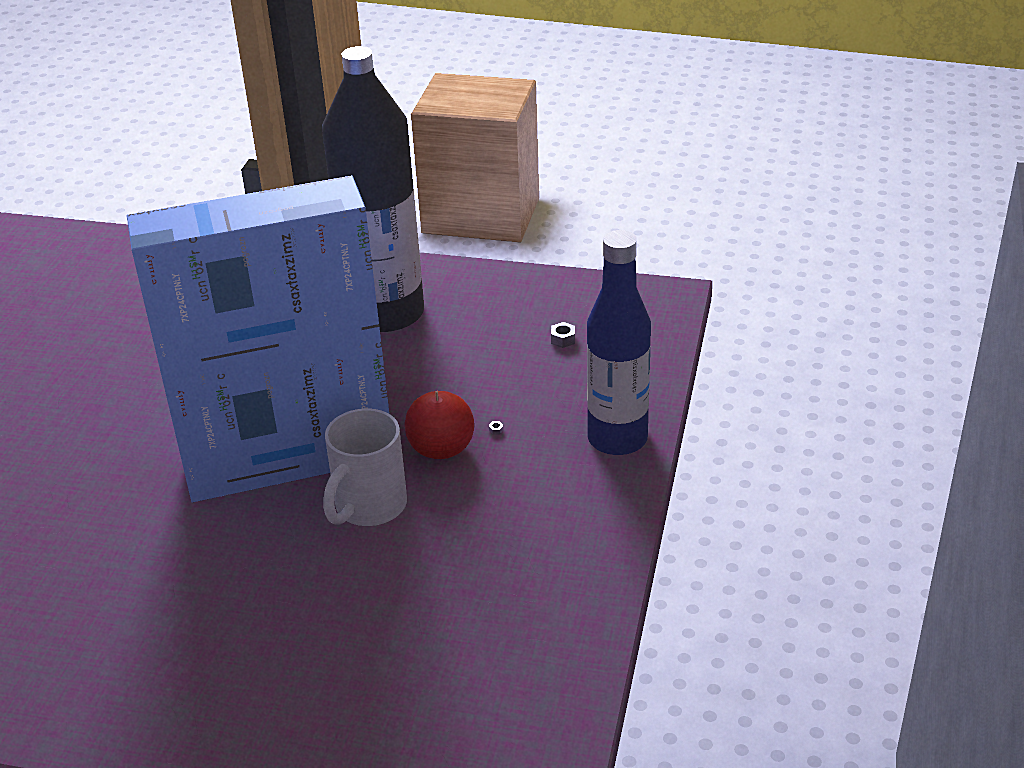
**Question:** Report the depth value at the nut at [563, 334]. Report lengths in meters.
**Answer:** 1.55

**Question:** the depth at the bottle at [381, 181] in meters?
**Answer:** 1.47

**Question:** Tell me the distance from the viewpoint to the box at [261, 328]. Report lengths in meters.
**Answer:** 1.28

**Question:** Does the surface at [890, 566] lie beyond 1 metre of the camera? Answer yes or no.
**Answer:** Yes.

